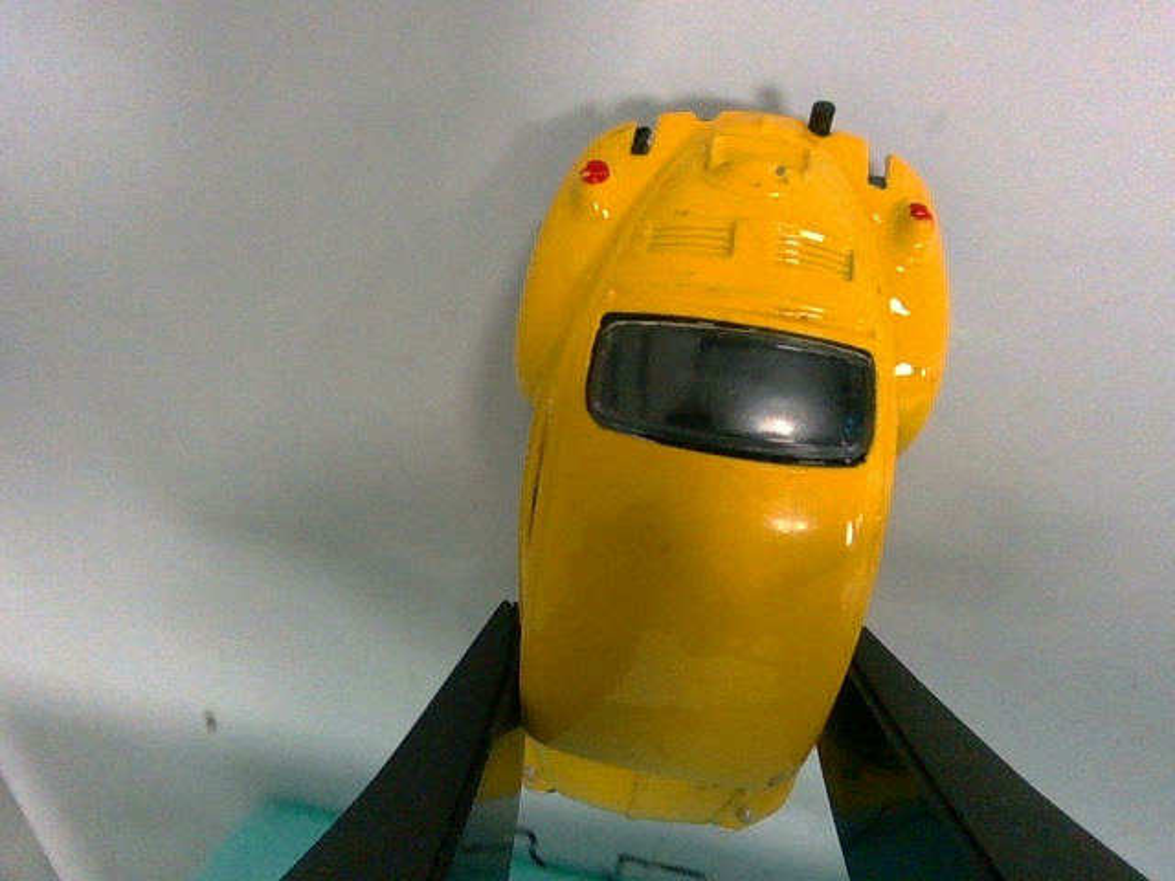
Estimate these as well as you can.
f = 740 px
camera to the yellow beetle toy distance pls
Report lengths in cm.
6.7

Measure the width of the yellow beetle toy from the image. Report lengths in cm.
3.6

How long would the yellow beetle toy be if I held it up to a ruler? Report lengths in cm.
8.3

